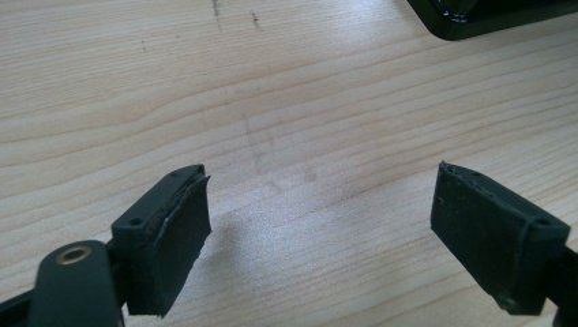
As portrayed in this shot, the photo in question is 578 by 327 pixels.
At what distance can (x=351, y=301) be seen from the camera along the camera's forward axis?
0.356 feet

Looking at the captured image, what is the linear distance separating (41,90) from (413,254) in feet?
0.616

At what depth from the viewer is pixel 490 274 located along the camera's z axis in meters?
0.072

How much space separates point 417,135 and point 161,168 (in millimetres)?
119

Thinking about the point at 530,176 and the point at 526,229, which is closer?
the point at 526,229

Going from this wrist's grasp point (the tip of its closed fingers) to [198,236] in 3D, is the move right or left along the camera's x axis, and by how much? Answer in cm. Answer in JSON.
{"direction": "left", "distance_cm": 3.7}

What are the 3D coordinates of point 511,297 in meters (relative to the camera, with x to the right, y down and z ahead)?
(0.050, 0.030, 0.066)

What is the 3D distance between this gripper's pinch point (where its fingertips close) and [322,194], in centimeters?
1.6

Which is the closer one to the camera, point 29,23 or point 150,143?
point 150,143

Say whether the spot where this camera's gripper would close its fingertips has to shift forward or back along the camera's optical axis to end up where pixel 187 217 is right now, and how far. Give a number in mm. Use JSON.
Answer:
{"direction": "back", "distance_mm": 34}

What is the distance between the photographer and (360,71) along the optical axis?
15.6 cm

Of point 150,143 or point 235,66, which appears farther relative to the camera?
point 235,66

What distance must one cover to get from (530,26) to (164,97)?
0.216 meters

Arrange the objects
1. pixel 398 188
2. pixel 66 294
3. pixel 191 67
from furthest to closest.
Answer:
pixel 191 67
pixel 398 188
pixel 66 294

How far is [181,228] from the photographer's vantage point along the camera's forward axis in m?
0.076

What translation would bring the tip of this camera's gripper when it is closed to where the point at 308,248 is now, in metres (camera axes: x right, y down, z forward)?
(-0.002, 0.027, 0.004)

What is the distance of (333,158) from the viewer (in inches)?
5.25

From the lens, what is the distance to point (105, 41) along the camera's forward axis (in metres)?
0.159

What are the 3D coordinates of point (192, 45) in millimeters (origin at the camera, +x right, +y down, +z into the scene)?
(-52, -64, 160)

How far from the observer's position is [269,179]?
0.421 feet

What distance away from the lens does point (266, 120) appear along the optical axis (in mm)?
141

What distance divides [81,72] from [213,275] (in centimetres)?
12.4

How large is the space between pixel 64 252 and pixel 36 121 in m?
0.109

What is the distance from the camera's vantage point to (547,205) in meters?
0.127

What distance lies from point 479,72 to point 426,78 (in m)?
0.031

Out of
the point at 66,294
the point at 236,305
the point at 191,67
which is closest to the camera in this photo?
the point at 66,294

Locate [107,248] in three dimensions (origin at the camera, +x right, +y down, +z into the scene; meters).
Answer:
(-0.039, 0.019, 0.064)
